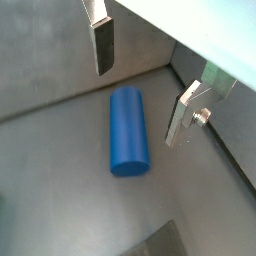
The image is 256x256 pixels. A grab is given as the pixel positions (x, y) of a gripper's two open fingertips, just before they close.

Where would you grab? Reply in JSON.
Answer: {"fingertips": [[103, 135], [151, 131]]}

